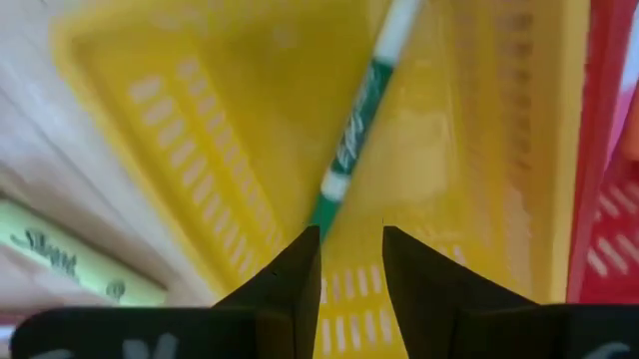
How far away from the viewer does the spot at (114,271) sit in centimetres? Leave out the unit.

17.0

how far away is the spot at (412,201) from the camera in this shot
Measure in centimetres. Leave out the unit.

15.8

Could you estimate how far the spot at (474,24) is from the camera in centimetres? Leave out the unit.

9.9

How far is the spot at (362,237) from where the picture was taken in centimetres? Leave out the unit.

16.9

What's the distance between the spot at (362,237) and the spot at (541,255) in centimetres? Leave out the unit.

8.1

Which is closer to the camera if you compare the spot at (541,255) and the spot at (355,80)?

spot at (541,255)

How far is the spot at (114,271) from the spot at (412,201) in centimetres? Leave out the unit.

16.0

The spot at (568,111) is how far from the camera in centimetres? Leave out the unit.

7.8

